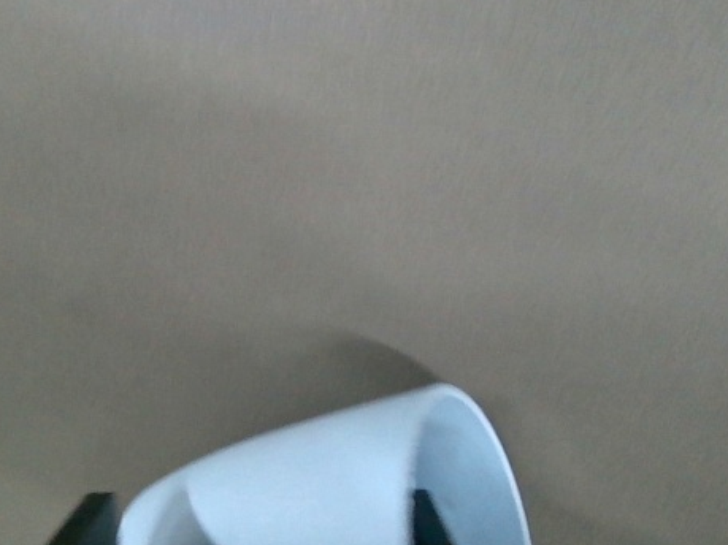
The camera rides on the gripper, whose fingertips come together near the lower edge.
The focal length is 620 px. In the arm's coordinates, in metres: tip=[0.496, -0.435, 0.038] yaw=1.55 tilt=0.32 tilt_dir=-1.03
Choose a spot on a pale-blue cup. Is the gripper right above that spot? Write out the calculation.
Pale-blue cup: at (310, 542)
Where the gripper would land: (259, 541)
Gap right in the picture ≈ 0.021 m
Gap up in the picture ≈ 0.019 m
Picture right, in the arm's axes = (cos(yaw), sin(yaw)) = (cos(1.55), sin(1.55)) = (0.021, 1.000)
Picture up, in the arm's axes = (-sin(yaw), cos(yaw)) = (-1.000, 0.021)
Move = gap right × picture right + gap up × picture up = 0.021 × (0.021, 1.000) + 0.019 × (-1.000, 0.021) = (-0.019, 0.021) m
Goal = tip + move = (0.496, -0.435) + (-0.019, 0.021) = (0.477, -0.414) m
Length of the move = √((-0.019)² + 0.021²) = 0.028 m
Lined up (within 0.02 m)? 0.028 ≥ 0.02, so no
